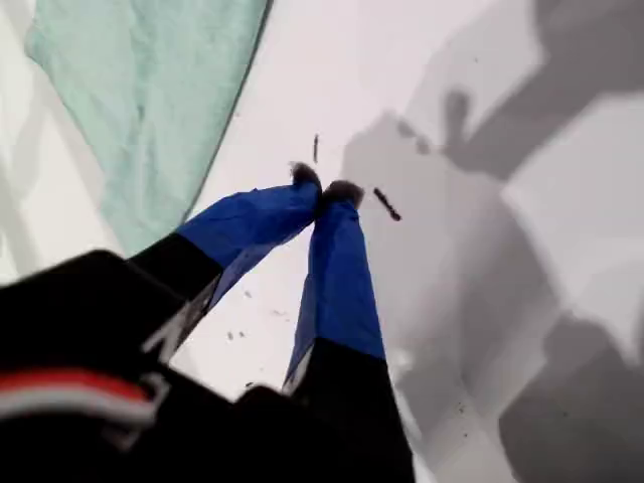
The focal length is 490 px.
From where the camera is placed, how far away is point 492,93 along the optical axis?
0.168 meters

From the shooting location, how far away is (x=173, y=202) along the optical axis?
0.310 m

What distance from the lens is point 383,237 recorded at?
0.677 ft

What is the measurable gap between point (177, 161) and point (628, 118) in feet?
0.783

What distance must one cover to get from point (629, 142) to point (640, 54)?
0.024m

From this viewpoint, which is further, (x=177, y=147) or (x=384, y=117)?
(x=177, y=147)

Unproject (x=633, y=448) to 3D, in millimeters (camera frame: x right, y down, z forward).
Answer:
(100, 66, 158)

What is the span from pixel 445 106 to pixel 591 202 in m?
0.059

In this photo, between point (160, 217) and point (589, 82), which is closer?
point (589, 82)

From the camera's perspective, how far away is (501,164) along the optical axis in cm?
17.0

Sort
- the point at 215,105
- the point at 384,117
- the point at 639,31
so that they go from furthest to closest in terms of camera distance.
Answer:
the point at 215,105 → the point at 384,117 → the point at 639,31

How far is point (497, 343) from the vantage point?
0.182 m

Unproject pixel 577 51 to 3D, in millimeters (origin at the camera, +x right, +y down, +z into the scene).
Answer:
(78, -57, 150)

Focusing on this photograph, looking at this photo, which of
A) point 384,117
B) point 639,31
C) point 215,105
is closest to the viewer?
point 639,31

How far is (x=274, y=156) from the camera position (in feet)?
0.803

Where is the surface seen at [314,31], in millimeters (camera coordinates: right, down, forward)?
(-2, -92, 218)

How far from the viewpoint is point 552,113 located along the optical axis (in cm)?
15.7

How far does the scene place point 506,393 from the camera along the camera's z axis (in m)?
0.183

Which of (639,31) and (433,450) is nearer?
(639,31)

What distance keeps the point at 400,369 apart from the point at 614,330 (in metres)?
0.084

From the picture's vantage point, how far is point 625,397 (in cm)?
15.7
